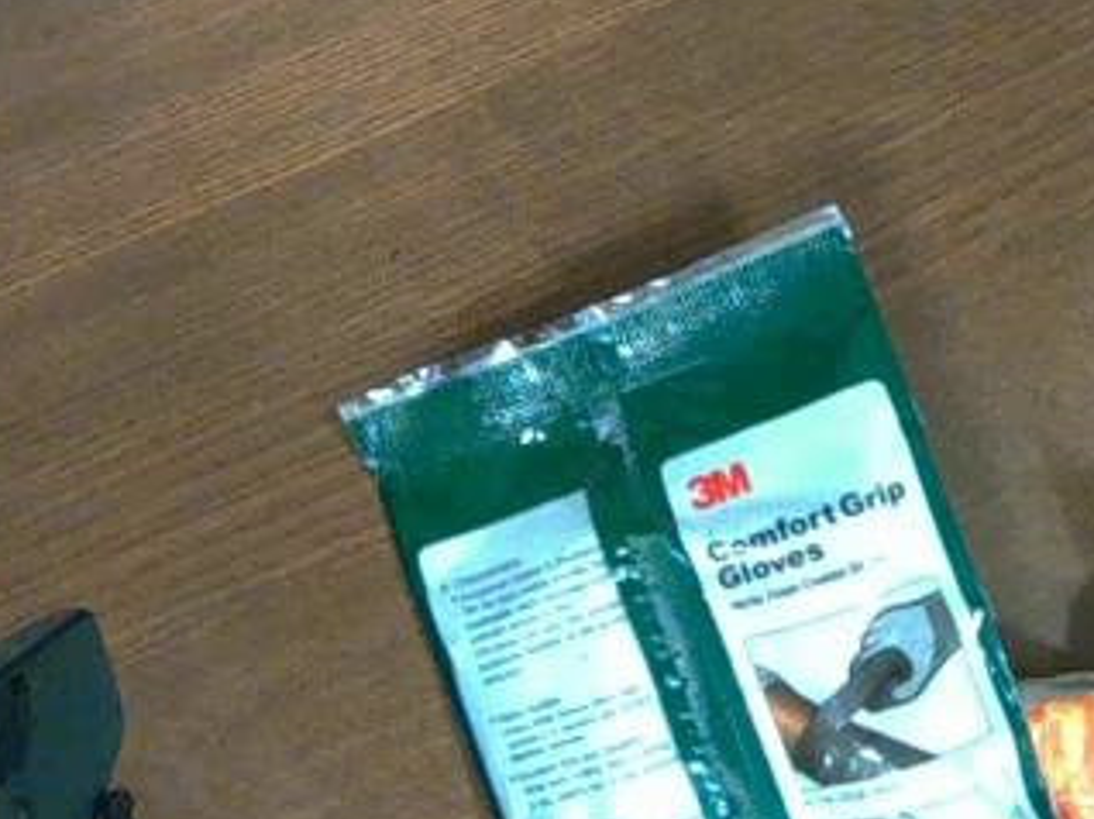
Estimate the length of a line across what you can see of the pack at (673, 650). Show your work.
Real size: about 13.2 cm
Opposite edges: (470, 729), (962, 540)
Size in the image = sqrt((962 - 470)^2 + (729 - 540)^2) = 527 px
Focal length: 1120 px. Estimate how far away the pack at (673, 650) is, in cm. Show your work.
Distance = focal length * real size / size in the image = 1120 * 13.2 / 527 = 28.1 cm
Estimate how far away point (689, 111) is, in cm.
31.8
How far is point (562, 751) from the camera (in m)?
0.278
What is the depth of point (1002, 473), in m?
0.304
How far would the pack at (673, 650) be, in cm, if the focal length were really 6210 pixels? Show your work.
Distance = focal length * real size / size in the image = 6210 * 13.2 / 527 = 155.5 cm
